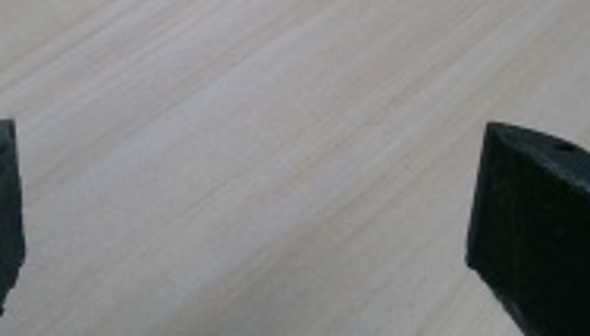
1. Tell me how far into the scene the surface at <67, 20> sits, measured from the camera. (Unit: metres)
0.184 m
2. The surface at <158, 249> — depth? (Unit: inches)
6.2 in
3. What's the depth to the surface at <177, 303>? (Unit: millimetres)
154 mm
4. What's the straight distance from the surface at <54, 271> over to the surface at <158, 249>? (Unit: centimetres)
2.4 cm
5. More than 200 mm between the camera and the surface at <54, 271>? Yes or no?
no
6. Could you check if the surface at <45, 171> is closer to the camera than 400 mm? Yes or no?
yes
